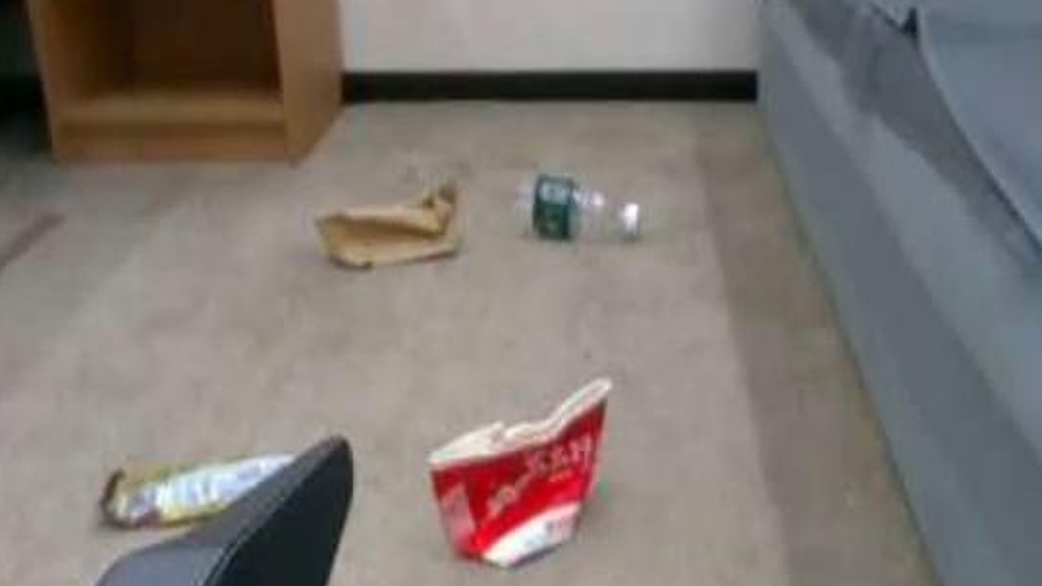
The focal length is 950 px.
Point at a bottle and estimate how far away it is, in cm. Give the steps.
Position in the image: (560, 211)
Edge pixels: (520, 207), (639, 207)
Size in the image = 639 − 520 = 119 px
Physical size ≈ 16.4 cm
Depth = focal length × physical size ÷ size in the image = 950 × 16.4 ÷ 119 = 130.9 cm
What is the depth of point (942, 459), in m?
0.71
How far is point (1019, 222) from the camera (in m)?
0.54
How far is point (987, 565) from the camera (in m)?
0.61
